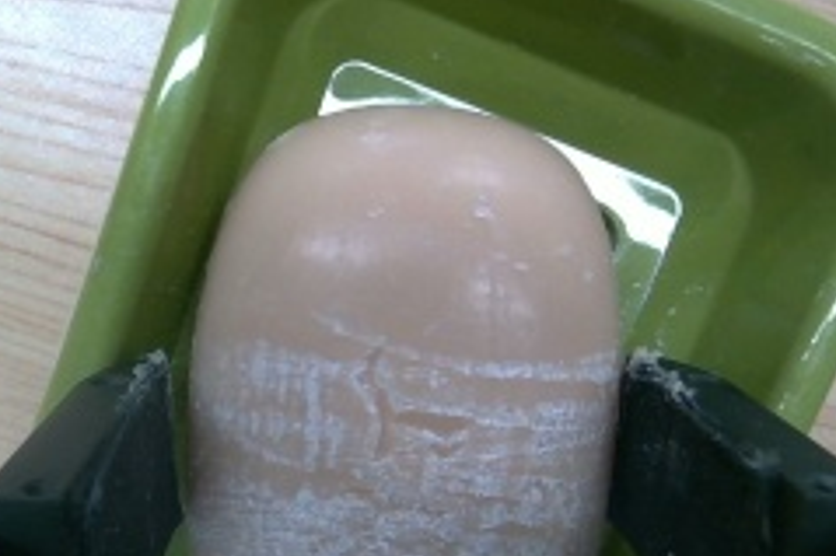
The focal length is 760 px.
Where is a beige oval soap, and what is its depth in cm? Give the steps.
Position in the image: (400, 379)
Opposite edges: (190, 435), (610, 435)
Size in pixels = 610 − 190 = 420 px
Real size ≈ 4.8 cm
Distance = focal length × real size ÷ size in pixels = 760 × 4.8 ÷ 420 = 8.7 cm
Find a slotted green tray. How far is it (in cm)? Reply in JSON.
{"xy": [722, 113], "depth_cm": 10.7}
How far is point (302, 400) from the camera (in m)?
0.081
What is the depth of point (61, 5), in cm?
11.9
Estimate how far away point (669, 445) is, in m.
0.084
